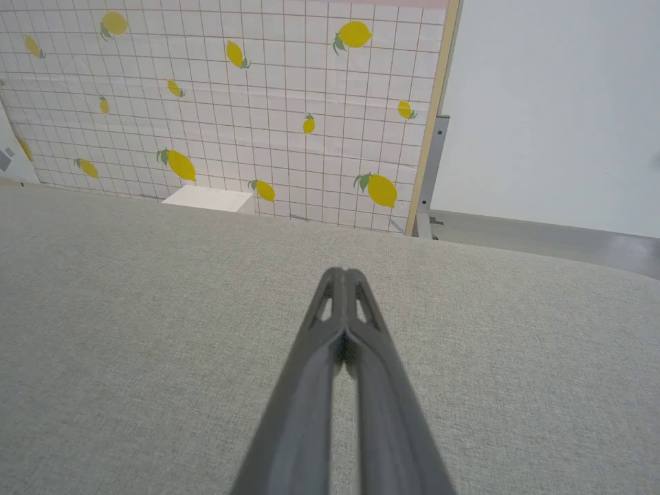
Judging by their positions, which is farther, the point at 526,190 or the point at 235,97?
the point at 526,190

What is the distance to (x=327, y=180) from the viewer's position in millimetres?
920

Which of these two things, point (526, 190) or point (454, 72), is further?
point (526, 190)

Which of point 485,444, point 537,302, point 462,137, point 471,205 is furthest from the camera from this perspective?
point 471,205

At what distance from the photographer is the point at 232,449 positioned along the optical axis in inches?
8.13

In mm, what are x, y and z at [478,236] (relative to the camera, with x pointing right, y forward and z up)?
(487, 1107, 37)

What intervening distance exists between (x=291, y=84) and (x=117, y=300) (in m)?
0.670

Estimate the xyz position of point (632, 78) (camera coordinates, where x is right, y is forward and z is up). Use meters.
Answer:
(0.737, 0.792, 0.413)

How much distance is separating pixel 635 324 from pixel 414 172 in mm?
605

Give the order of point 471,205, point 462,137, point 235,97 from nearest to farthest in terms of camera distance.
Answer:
point 235,97 < point 462,137 < point 471,205

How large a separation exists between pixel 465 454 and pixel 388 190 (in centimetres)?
74.8

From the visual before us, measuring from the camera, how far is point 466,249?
41.9 cm

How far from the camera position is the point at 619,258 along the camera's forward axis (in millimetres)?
1026

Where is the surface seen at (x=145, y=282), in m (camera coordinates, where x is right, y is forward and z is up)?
(-0.176, 0.325, -0.033)

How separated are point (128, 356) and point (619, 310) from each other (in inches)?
17.78

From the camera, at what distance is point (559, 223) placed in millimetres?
1029

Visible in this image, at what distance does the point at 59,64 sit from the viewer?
0.888 m

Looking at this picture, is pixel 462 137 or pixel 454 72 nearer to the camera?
pixel 454 72

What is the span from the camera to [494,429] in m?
0.223

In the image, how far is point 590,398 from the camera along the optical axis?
9.69 inches

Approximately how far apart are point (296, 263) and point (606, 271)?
0.376 metres

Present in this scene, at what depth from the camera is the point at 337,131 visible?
843 mm

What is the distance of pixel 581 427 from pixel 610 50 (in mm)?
944
